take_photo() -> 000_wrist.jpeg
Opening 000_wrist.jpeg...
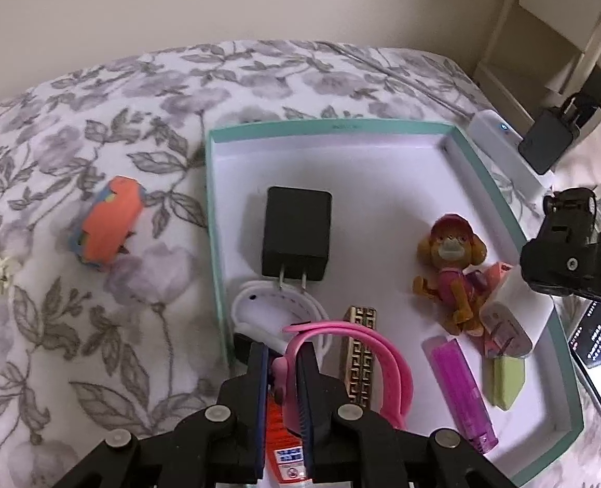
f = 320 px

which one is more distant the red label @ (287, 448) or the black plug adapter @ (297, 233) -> the black plug adapter
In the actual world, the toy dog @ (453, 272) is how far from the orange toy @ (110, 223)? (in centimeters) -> 23.0 cm
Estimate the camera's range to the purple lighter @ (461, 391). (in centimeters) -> 16.5 cm
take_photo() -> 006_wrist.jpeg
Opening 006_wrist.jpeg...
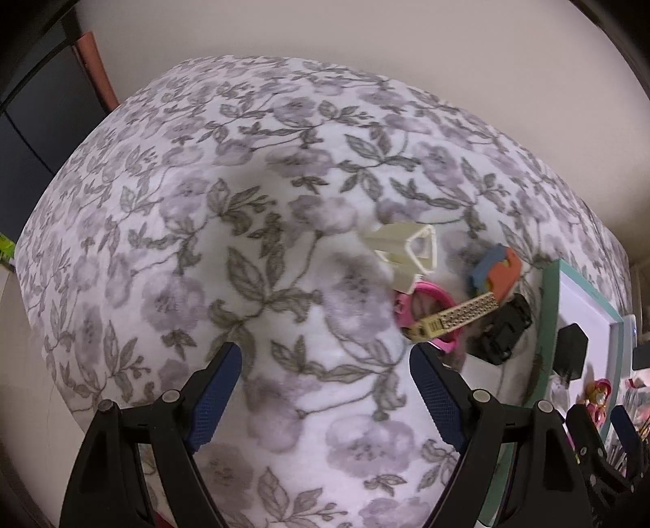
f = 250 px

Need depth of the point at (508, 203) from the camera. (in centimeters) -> 24.5 cm
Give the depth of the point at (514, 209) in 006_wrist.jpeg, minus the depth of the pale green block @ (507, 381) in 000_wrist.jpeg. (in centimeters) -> 7.8 cm
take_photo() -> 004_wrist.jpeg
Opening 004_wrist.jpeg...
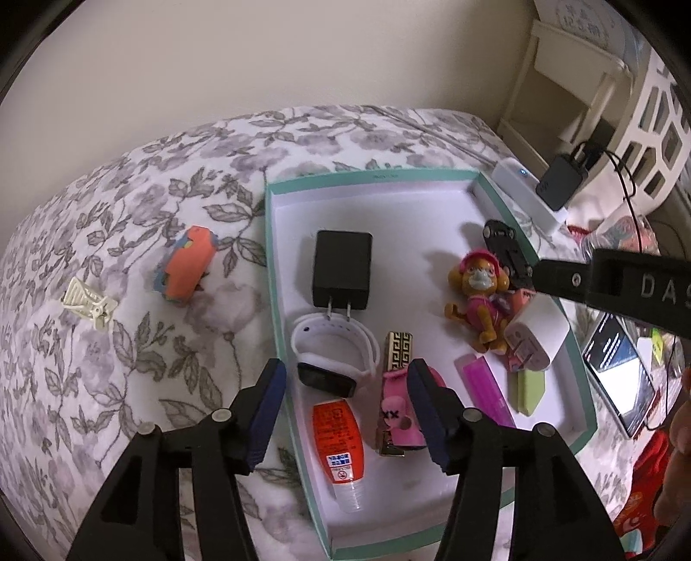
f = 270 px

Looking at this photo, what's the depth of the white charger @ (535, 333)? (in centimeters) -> 14.0 cm
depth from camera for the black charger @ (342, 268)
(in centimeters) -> 17.7 cm
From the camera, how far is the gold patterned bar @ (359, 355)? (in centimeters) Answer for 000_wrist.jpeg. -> 16.1 cm
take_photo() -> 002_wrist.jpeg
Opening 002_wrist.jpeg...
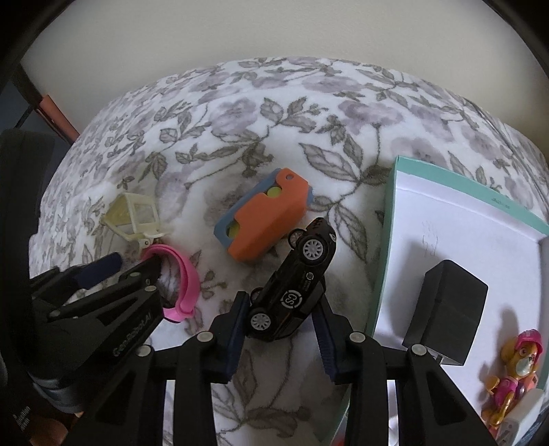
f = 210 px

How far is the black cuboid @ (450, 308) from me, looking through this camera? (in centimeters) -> 8.1 cm
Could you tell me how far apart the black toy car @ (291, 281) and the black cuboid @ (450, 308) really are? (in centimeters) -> 8.9 cm
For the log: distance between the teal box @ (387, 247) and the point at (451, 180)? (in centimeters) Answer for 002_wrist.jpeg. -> 8.8 cm
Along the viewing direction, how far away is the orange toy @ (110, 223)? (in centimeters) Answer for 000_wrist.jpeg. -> 19.1 cm
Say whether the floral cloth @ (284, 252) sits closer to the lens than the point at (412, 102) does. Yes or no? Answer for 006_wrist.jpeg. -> yes
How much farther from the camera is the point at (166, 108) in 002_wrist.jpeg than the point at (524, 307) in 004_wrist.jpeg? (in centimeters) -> 11.1 cm
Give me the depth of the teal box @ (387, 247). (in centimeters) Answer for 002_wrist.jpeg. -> 10.3 cm
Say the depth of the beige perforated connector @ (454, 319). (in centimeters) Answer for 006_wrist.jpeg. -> 16.0 cm
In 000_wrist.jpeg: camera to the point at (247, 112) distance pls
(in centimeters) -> 29.1 cm
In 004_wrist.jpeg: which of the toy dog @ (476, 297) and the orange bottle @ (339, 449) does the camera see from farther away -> the toy dog
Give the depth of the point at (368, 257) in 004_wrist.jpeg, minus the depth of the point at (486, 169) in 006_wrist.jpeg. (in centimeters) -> -7.8 cm
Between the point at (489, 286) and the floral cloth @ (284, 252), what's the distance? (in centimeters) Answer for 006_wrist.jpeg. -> 18.8 cm
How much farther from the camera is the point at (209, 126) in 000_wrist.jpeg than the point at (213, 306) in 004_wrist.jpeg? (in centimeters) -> 7.9 cm
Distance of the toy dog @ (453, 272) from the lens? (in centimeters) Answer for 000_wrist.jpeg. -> 18.8 cm
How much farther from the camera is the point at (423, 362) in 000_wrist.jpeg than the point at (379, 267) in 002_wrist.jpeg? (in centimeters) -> 6.0 cm
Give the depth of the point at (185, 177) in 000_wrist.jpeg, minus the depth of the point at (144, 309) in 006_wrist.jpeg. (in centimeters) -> 5.0 cm
